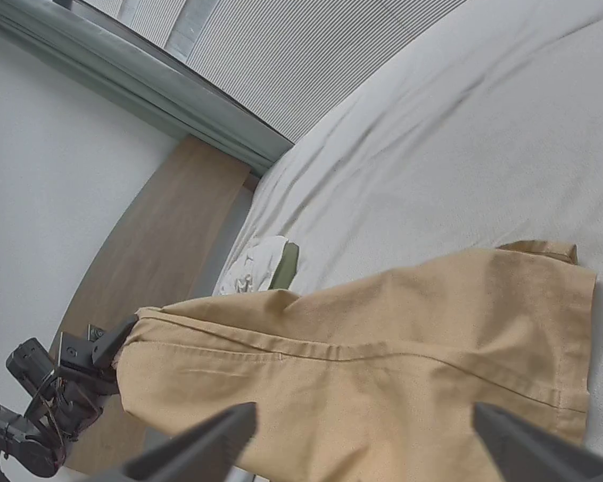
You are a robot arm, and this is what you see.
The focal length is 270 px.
Operator: Roughly how far is the surface at 216,199 from the surface at 292,357 in the actual scene?
1) 65.7 cm
2) 35.2 cm
3) 122.5 cm
Robot: 3
Operator: Quick one: depth of the surface at 196,366?
1) 22.4 cm
2) 12.7 cm
3) 69.7 cm
4) 39.5 cm
Robot: 1
Operator: I need to know if the surface at 292,357 is closer than 10 cm to the camera.
1) No
2) Yes
Robot: 1
Operator: Looking at this photo, what's the depth of the surface at 216,199?
1) 134.9 cm
2) 53.8 cm
3) 85.2 cm
4) 213.5 cm
Robot: 1
Operator: Is the surface at 594,216 more than 8.5 cm from where the picture was taken?
1) No
2) Yes
Robot: 2
Operator: Judging from the image, how far is the surface at 594,216 from the surface at 196,366?
1) 22.7 cm
2) 14.1 cm
3) 36.5 cm
4) 8.8 cm
Robot: 3
